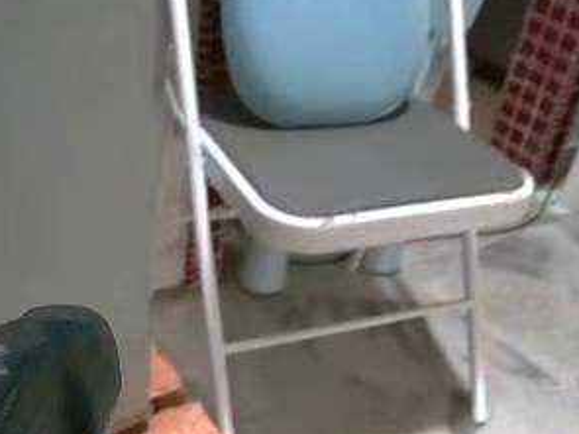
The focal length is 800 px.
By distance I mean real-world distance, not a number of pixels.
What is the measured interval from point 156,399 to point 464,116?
59.5 cm

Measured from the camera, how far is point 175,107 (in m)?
0.998

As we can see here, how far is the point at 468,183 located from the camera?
976 millimetres

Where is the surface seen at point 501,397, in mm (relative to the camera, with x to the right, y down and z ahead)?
(341, 290, 1256)

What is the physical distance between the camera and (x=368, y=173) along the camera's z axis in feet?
3.151

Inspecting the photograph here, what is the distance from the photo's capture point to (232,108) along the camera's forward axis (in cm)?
106.9

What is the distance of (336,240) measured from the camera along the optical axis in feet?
2.857

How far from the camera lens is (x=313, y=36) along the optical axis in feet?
3.313

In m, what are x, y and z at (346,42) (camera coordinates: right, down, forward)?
(0.072, -0.219, 1.032)

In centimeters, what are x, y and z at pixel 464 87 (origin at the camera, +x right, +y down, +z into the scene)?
(25.1, -18.5, 116.9)

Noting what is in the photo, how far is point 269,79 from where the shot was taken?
1.002 meters

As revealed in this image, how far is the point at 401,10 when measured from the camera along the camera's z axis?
1062 millimetres

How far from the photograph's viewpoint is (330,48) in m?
1.023
